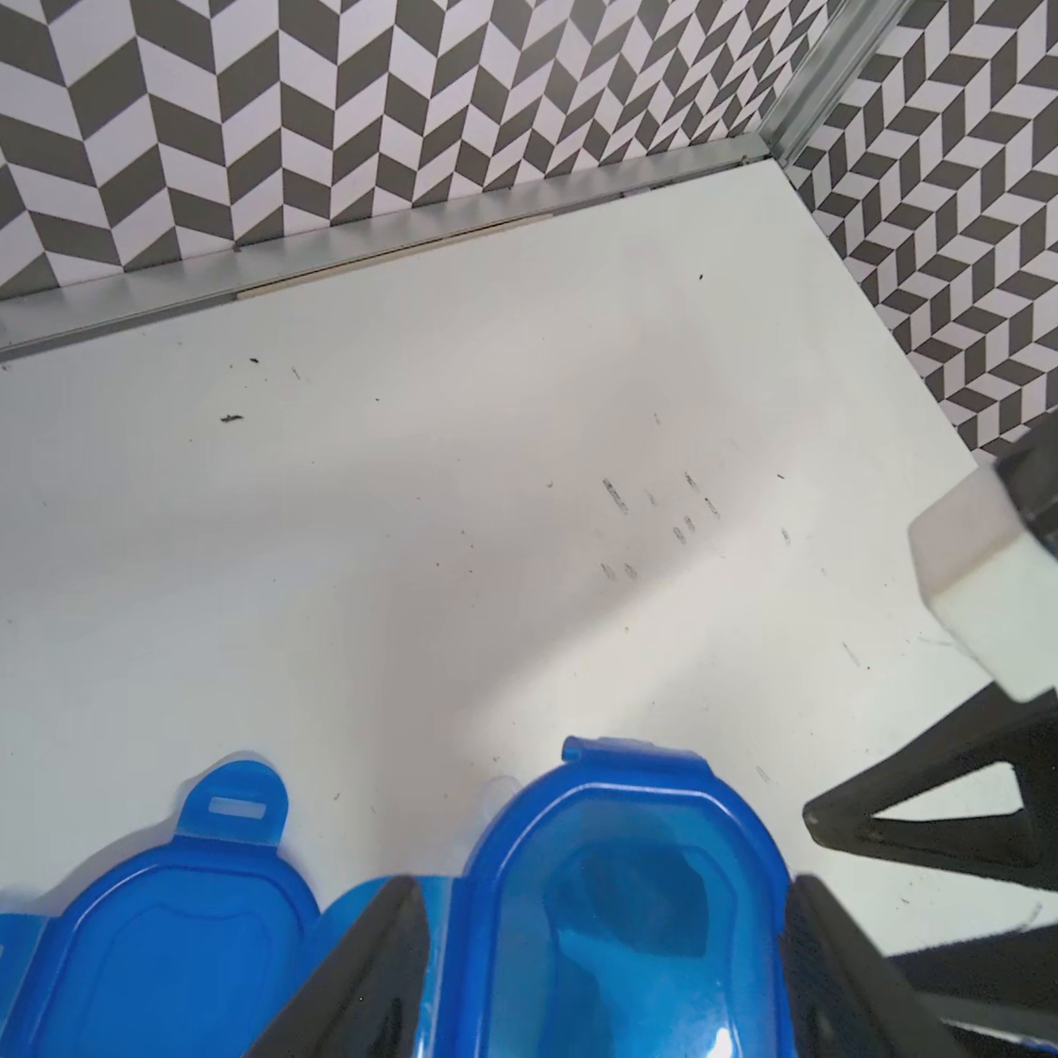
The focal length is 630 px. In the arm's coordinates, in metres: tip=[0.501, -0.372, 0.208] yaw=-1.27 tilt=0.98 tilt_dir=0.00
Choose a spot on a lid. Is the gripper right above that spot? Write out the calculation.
Lid: pixel (164, 965)
Where the gripper would land: (385, 868)
Gap right in the picture: about -0.069 m
Gap up in the picture: about -0.026 m
Picture right, in the arm's axes = (cos(yaw), sin(yaw)) = (cos(-1.27), sin(-1.27)) = (0.296, -0.955)
Picture up, in the arm's axes = (-sin(yaw), cos(yaw)) = (0.955, 0.296)
Move = gap right * picture right + gap up * picture up = -0.069 * (0.296, -0.955) + (-0.026) * (0.955, 0.296) = (-0.045, 0.058) m
Target = tip + move = (0.501, -0.372) + (-0.045, 0.058) = (0.456, -0.314) m
Distance to move = sqrt((-0.045)^2 + 0.058^2) = 0.073 m
Lined up (within 0.02 m)? 0.073 >= 0.02, so no
